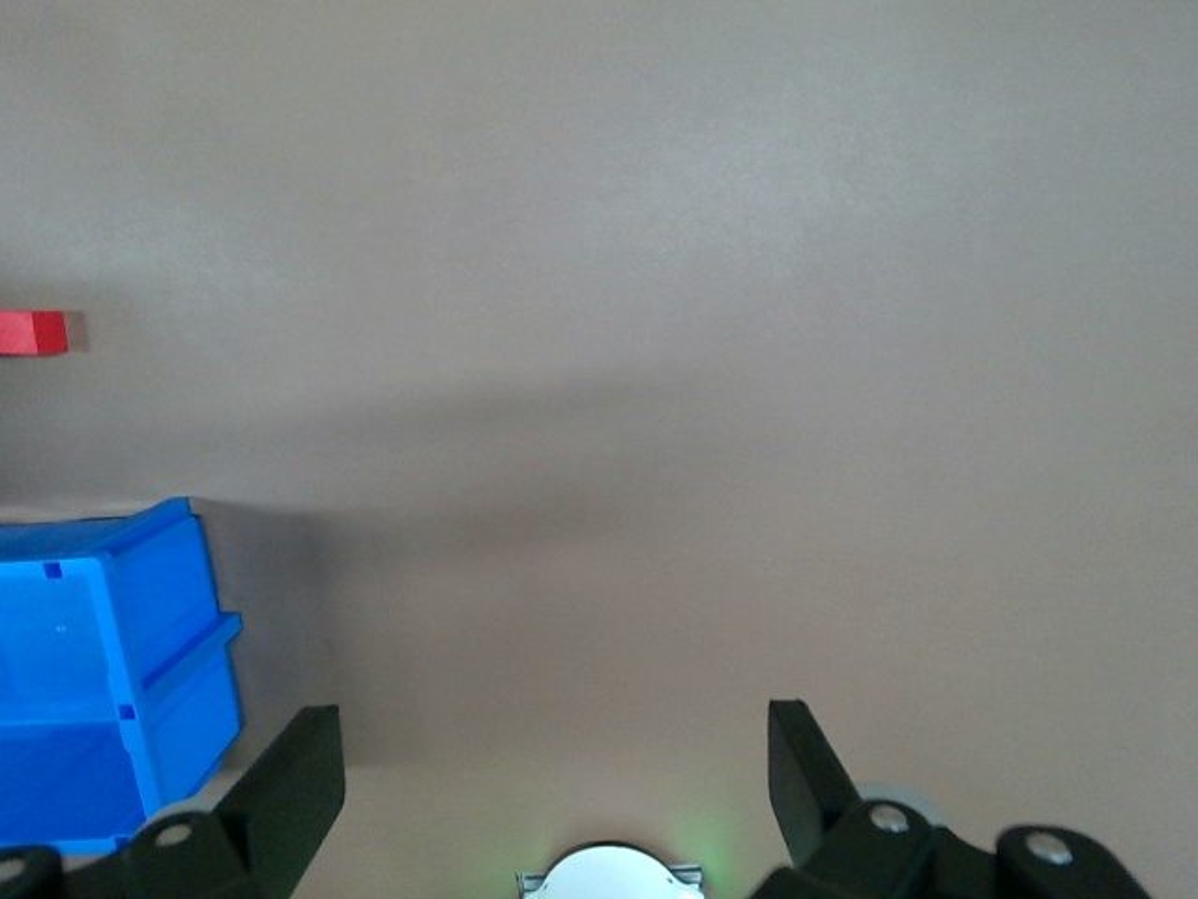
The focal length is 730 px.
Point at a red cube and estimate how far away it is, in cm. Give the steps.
Location: (32, 332)
Edges: (35, 309), (35, 356)
Apparent size = 356 - 309 = 47 px
True size ≈ 3.8 cm
Depth = focal length * true size / apparent size = 730 * 3.8 / 47 = 59.0 cm
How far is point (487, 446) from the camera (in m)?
0.628
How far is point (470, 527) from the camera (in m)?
0.647
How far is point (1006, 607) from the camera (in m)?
0.638
